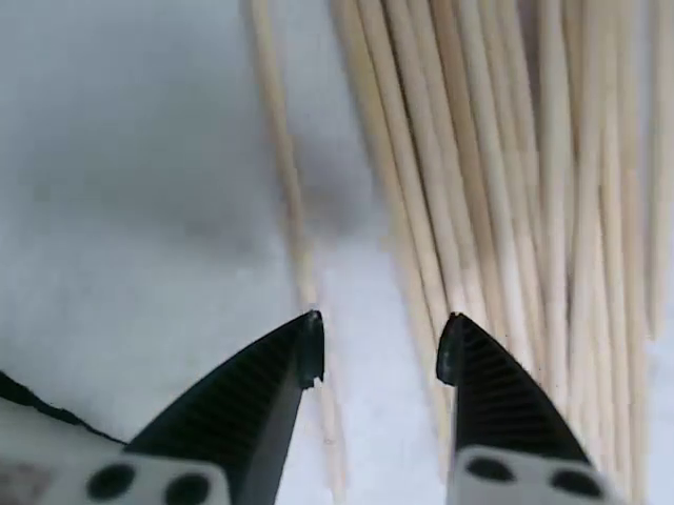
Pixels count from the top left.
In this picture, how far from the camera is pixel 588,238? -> about 15.4 centimeters
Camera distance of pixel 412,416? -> about 17.2 centimeters
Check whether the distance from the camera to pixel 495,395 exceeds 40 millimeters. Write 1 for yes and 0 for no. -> 1
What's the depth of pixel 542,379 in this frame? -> about 16.9 centimeters
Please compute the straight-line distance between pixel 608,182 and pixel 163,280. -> about 14.1 centimeters
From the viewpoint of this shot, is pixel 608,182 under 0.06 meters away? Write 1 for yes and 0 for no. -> 0
